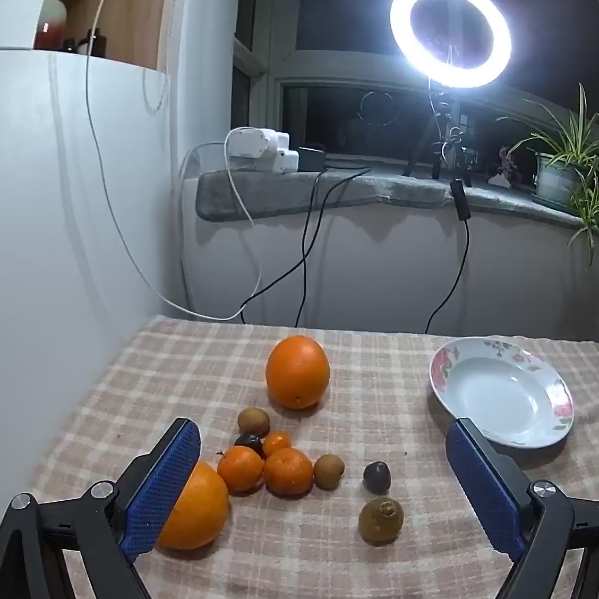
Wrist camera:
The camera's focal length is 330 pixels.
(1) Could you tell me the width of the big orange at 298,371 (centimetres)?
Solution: 6.3 cm
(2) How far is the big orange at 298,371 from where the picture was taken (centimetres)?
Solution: 29.9 cm
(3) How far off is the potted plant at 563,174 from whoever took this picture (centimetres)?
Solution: 47.7 cm
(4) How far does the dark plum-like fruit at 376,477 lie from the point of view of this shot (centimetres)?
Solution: 23.7 cm
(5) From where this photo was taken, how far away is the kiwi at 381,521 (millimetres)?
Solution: 195 mm
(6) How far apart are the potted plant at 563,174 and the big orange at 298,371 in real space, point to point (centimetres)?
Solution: 65.2 cm
